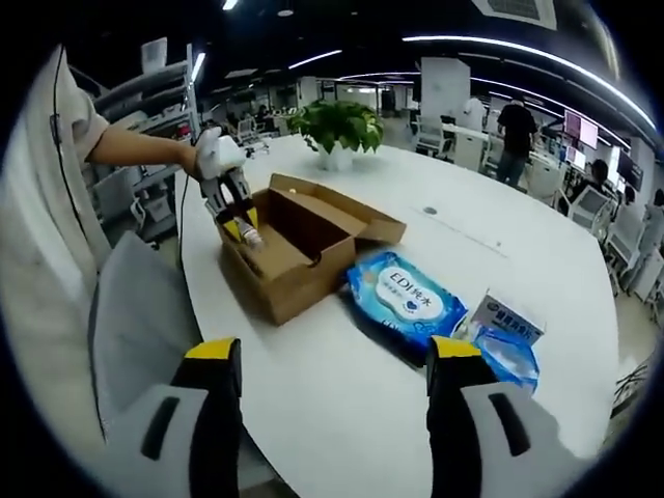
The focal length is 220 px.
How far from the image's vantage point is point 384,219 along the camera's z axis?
0.465 m

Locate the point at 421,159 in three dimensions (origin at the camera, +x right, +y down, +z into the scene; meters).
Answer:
(0.458, -0.443, 0.999)

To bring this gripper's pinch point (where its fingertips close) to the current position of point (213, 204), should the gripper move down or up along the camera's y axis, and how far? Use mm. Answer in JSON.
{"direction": "up", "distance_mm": 125}

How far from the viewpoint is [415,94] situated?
4.489 metres

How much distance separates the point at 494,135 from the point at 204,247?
3365 millimetres

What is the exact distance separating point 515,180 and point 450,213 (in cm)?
244.0

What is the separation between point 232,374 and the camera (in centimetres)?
7.7

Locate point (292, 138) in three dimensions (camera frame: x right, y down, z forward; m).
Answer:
(-0.345, -0.904, 1.674)

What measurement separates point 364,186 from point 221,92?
6655 millimetres

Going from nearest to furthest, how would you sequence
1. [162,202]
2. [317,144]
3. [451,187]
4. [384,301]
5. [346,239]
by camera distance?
1. [384,301]
2. [346,239]
3. [451,187]
4. [317,144]
5. [162,202]

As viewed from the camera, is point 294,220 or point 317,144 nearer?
point 294,220

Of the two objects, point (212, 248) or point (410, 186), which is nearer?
point (212, 248)

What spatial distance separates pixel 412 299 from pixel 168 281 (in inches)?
17.77

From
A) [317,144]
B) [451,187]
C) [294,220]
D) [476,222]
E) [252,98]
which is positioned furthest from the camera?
[252,98]

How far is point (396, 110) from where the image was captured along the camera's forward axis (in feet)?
16.479

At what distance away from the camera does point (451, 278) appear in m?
0.358

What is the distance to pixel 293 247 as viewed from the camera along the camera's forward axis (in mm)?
455

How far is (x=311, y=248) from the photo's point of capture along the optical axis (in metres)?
0.430

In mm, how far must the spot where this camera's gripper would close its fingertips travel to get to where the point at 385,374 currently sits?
164

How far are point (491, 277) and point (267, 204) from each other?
0.533 meters

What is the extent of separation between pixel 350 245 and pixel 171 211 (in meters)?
2.832

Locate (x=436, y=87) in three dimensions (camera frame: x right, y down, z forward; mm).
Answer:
(2584, -3941, 3952)

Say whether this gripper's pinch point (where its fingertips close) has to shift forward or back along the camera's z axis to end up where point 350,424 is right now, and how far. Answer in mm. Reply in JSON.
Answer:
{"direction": "forward", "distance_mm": 59}

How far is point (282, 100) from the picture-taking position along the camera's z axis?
540.5 cm

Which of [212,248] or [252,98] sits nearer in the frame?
[212,248]

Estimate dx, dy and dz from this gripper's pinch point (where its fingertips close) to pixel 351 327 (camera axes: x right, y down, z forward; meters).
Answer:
(0.015, 0.063, 0.172)

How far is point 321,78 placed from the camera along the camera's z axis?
5.101 meters
